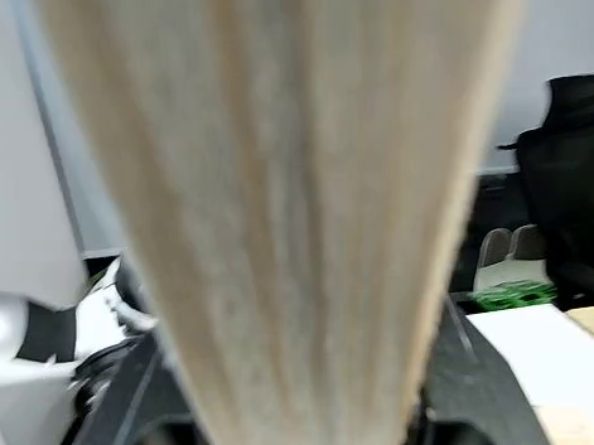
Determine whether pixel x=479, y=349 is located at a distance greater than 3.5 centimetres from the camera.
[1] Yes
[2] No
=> 1
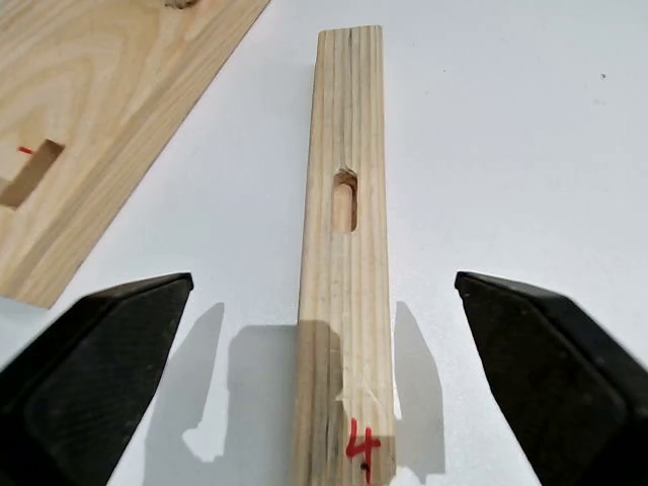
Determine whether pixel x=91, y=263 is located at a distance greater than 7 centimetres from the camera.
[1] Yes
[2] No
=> 1
